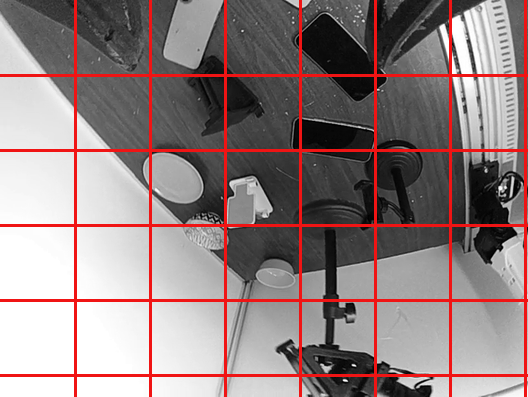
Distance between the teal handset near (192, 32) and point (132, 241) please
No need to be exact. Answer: 50 centimetres
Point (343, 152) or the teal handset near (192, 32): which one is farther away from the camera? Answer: Point (343, 152)
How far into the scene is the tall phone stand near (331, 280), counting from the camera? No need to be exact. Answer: 36 centimetres
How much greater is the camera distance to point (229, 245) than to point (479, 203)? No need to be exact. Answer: 33 centimetres
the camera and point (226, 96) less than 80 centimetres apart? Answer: Yes
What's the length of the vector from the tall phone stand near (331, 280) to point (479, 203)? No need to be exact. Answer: 40 centimetres
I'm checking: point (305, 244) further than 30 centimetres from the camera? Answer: Yes
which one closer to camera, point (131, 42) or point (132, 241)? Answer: Point (131, 42)
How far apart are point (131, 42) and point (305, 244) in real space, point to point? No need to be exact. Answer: 69 centimetres
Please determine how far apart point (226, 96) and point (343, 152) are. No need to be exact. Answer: 23 centimetres
